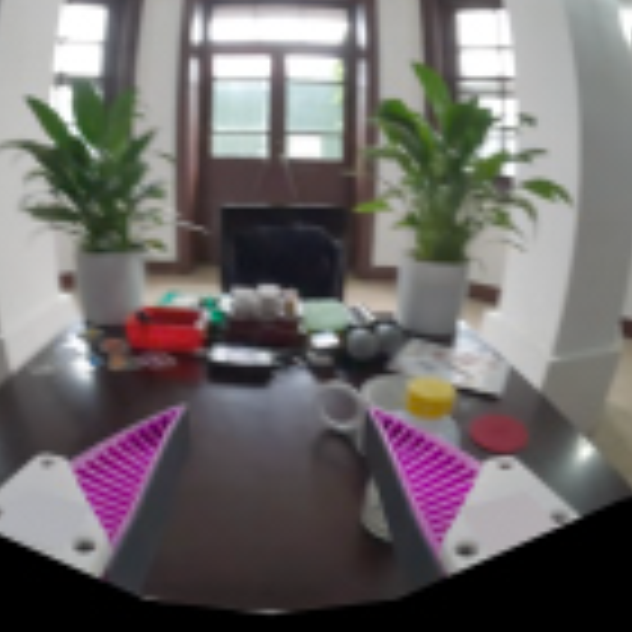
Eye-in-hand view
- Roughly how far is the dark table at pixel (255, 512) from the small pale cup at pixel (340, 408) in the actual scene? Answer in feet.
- 0.7 ft
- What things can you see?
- Potted plants, cups, a yellow-lidded container, a red disc, papers, a chair
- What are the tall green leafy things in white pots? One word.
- Plants
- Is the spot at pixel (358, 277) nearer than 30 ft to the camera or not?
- yes
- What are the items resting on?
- They are on a dark, shiny table.
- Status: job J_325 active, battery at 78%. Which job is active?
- The active job is J_325.
